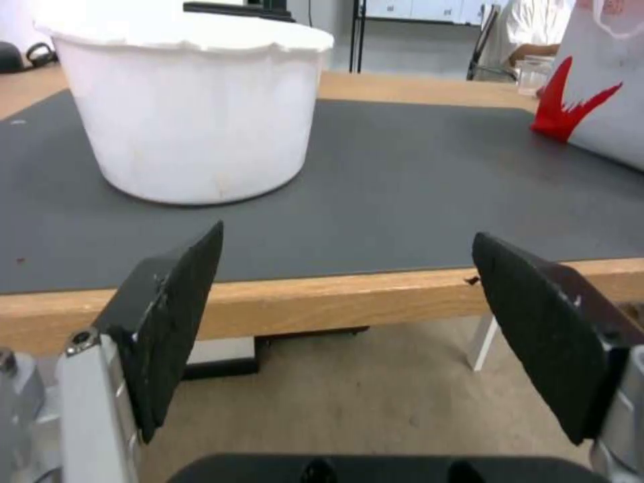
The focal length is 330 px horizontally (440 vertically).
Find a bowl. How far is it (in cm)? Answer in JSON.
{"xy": [194, 114], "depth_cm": 23.3}
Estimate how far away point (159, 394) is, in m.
0.086
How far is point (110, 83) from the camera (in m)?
0.221
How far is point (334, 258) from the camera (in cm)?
23.2
